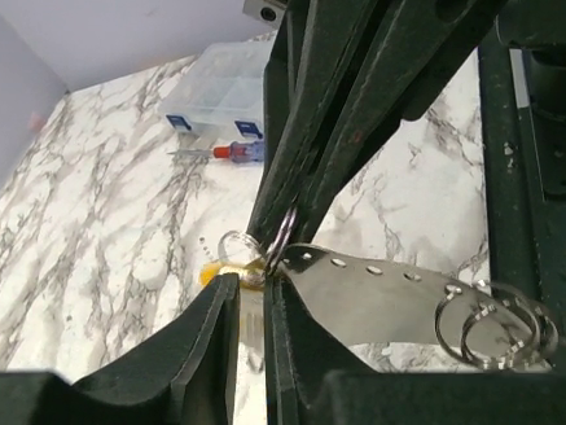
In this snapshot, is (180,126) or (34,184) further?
(34,184)

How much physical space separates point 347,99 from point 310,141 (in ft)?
0.048

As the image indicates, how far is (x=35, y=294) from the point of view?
1.905 ft

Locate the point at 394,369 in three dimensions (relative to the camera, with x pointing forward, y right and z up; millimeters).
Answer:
(354, 78, -110)

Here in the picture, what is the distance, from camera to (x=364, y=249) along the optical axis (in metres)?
0.431

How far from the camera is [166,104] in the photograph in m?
0.638

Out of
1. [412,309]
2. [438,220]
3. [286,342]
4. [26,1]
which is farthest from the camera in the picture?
[26,1]

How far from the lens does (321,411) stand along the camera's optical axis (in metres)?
0.036

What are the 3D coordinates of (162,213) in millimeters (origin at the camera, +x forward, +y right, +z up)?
(578, -137, -1)

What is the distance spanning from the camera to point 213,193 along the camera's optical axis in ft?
1.836

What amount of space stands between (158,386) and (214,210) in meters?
0.474

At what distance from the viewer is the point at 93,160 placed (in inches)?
28.47

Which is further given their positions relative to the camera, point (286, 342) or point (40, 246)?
point (40, 246)

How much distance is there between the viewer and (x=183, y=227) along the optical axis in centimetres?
54.6

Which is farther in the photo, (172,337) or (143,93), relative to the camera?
(143,93)

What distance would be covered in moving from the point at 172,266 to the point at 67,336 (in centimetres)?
13.1

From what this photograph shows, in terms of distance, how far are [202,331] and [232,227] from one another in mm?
415

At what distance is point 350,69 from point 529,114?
378 mm

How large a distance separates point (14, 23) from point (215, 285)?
89.9 cm

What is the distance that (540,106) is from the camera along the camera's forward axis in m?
0.428

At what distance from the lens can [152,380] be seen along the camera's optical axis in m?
0.076

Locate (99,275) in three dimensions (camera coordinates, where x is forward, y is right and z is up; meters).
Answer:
(0.554, -0.203, -0.069)

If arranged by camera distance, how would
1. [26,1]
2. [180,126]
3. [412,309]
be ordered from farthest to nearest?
[26,1] > [180,126] > [412,309]
